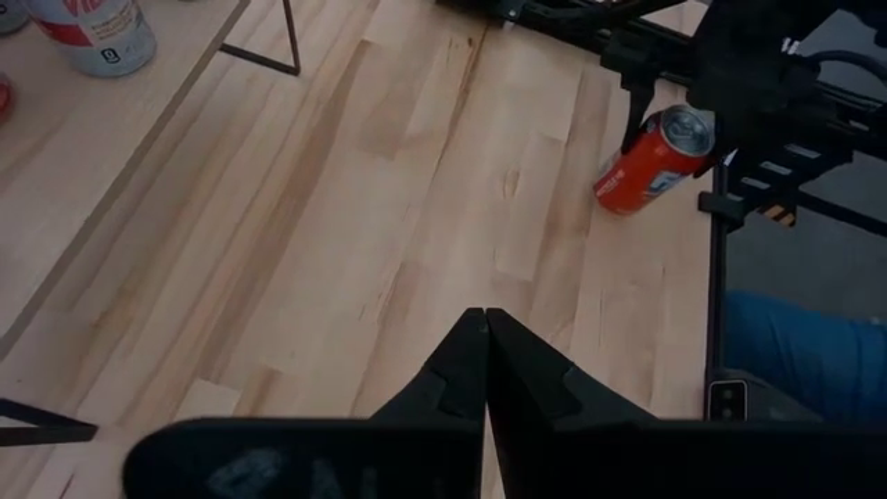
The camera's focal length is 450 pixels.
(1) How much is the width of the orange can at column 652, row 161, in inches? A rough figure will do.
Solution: 2
